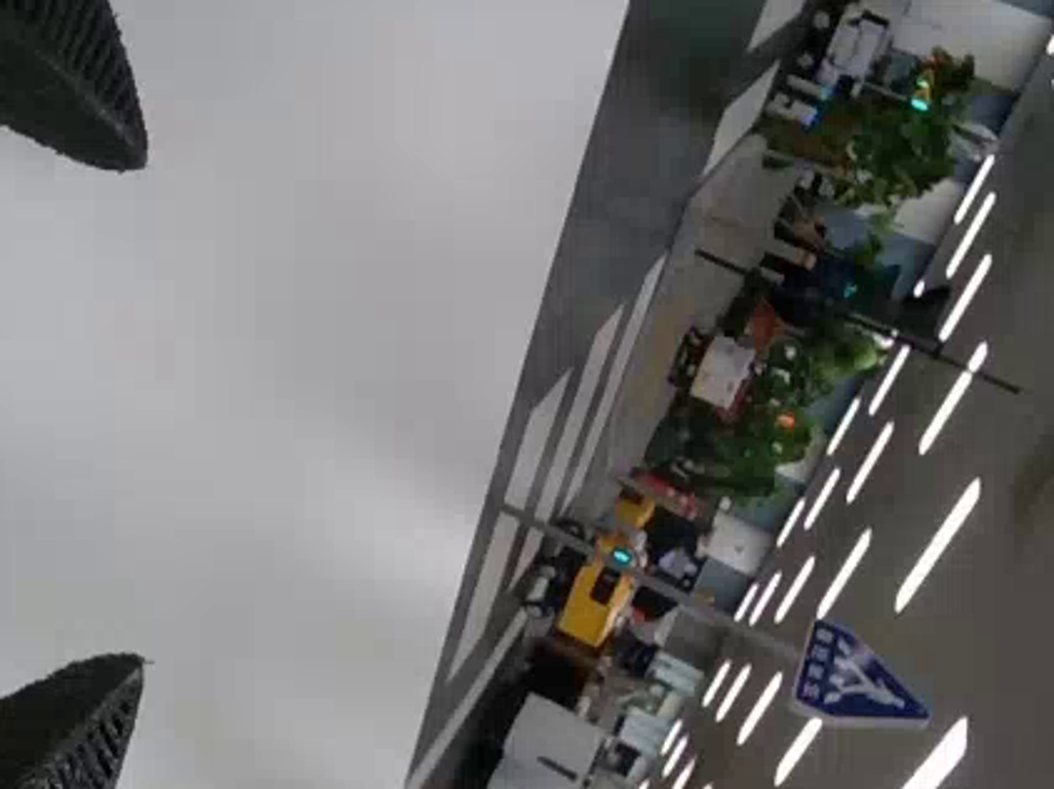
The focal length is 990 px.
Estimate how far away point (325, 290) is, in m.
0.373
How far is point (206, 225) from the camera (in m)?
0.283
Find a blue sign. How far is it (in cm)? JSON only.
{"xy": [852, 677], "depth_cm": 354.7}
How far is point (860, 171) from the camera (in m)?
8.727
